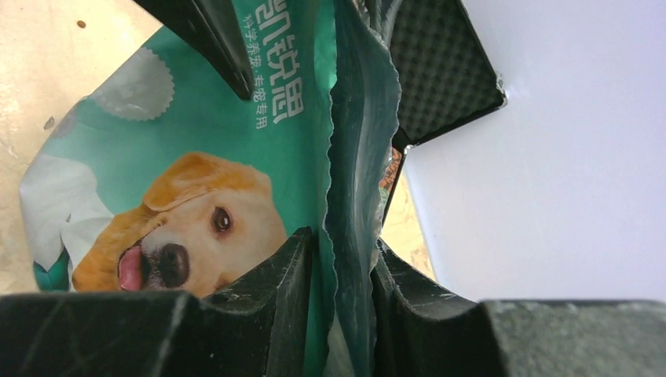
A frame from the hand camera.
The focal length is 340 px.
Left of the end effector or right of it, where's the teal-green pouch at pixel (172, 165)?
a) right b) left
b

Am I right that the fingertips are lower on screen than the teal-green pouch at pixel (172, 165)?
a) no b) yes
b

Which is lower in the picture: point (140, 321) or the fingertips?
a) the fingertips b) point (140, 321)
b

